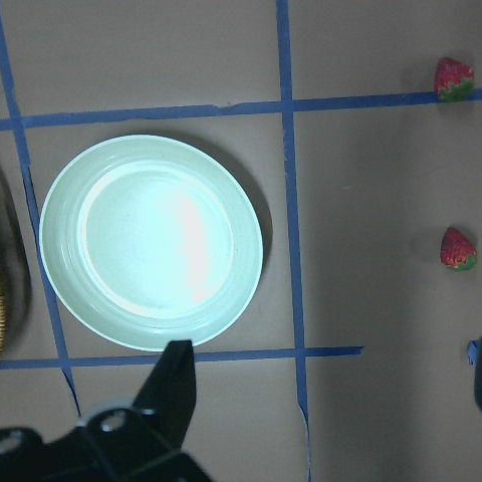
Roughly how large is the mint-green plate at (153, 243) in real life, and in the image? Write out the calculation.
Real size ≈ 19.6 cm
Edges: (39, 243), (261, 243)
Size in the image = 261 - 39 = 222 px
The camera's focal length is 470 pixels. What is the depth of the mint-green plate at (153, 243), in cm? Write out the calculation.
Distance = focal length · real size / size in the image = 470 · 19.6 / 222 = 41.5 cm
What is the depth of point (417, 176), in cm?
42.0
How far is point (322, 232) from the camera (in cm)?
43.5
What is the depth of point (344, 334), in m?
0.463
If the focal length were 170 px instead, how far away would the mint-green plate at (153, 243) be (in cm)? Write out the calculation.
Distance = focal length · real size / size in the image = 170 · 19.6 / 222 = 15.0 cm
